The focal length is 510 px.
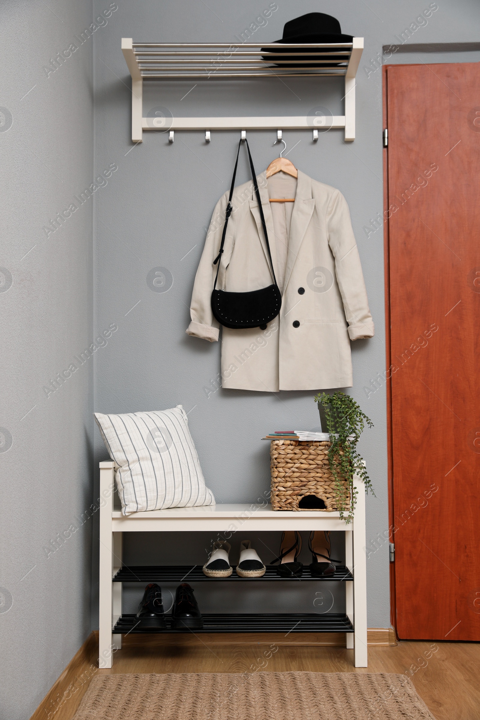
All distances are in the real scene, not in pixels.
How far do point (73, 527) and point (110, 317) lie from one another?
81 centimetres

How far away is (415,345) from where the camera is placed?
2.07m

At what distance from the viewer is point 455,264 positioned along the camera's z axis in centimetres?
207

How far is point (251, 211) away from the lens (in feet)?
6.70

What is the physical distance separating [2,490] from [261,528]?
877mm

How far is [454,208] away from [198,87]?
1155 millimetres

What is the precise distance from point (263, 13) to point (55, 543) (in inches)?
84.4

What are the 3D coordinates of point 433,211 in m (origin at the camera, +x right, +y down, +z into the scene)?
(0.78, -0.60, 2.09)

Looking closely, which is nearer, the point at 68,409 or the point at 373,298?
the point at 68,409

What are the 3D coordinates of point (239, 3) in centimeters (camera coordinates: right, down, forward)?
(0, -146, 211)

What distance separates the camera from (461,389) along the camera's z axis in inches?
80.8

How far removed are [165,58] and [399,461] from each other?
1.85 m

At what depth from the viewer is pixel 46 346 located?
1504 mm

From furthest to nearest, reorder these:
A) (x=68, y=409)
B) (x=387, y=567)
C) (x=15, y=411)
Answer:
(x=387, y=567)
(x=68, y=409)
(x=15, y=411)

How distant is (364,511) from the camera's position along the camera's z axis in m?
1.74

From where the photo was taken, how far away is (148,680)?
1.62m

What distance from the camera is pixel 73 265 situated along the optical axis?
1.80 metres

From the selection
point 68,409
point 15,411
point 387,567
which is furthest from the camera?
point 387,567

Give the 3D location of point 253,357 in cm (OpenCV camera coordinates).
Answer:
(5, -1, 203)

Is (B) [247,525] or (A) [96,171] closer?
(B) [247,525]

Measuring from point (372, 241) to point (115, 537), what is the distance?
60.1 inches

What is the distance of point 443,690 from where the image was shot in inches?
62.7
